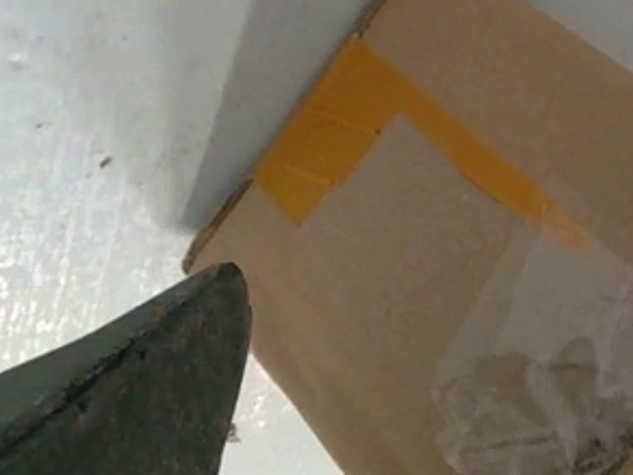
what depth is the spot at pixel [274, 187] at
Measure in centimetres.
22.3cm.
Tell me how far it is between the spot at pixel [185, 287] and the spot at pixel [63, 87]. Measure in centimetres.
I get 7.8cm.
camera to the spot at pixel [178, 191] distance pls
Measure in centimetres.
The spot at pixel [178, 191] sits about 22.9cm away.
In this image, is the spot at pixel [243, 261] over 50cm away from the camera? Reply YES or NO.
NO.
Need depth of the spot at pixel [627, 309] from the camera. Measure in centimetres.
15.3cm or so.
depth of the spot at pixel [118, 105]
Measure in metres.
About 0.205m.
